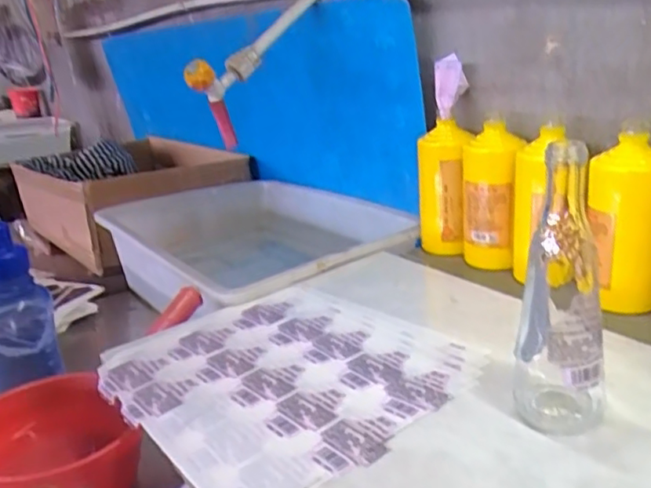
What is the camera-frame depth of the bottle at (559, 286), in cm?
44.9
